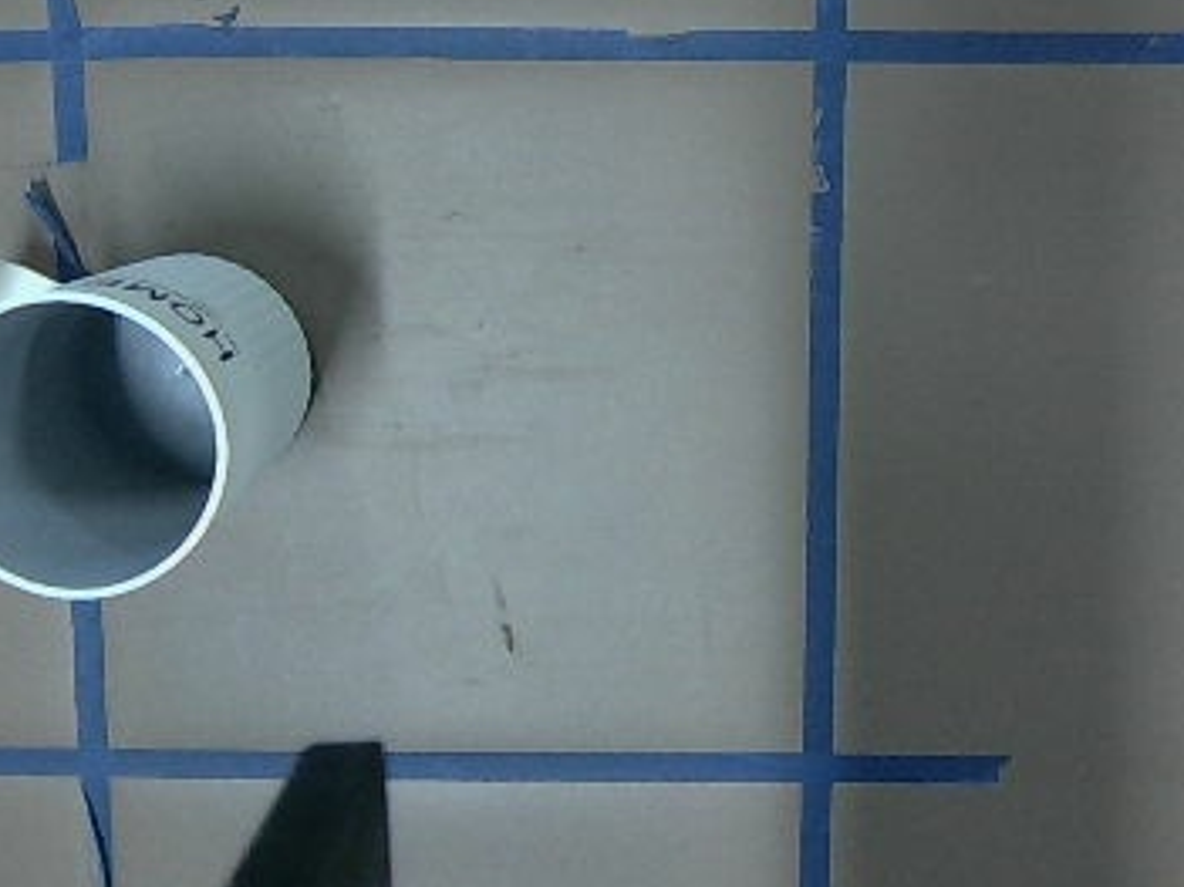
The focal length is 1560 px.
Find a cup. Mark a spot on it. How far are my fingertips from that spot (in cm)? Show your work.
Where the fingertips would meet: pixel (852, 783), depth ≈ 16.0 cm
Cup: pixel (96, 409), depth ≈ 49.9 cm
Ahead = object depth − fingertip depth = 49.9 − 16.0 = 33.9 cm
Right of the fingertips ≈ -21.5 cm
Down from the fingertips ≈ 0.2 cm
Distance = √(ahead² + right² + down²) = √(33.9² + (-21.5)² + 0.2²) = 40.1 cm
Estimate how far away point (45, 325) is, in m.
0.460
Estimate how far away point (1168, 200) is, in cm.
49.7
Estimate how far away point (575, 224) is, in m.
0.499
